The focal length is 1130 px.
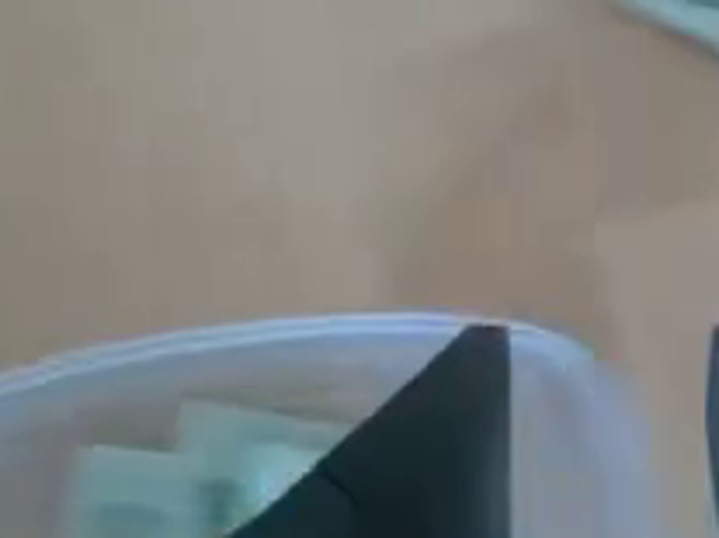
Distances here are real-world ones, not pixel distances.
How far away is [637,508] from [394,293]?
74 mm

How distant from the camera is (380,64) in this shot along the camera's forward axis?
0.838 feet

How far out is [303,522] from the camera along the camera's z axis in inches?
2.64

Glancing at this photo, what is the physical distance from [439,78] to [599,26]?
0.04 m

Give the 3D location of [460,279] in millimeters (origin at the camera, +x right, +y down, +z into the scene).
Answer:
(24, 2, 255)

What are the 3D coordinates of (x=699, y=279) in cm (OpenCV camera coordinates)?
(8.0, 0.2, 25.8)

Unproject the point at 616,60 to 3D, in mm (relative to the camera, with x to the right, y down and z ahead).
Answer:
(61, -49, 259)

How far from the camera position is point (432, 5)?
257 mm

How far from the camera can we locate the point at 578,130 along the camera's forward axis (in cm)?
25.8

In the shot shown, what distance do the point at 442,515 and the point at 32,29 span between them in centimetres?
20.3

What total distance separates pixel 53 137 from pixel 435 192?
0.08m

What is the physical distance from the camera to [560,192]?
25.7 cm

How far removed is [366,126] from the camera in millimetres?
255

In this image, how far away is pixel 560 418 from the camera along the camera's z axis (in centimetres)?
25.4

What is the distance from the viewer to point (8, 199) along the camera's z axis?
24.9 cm

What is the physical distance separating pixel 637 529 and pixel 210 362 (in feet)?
0.34

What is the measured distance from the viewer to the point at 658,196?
0.26 m

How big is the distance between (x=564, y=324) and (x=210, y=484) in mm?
86
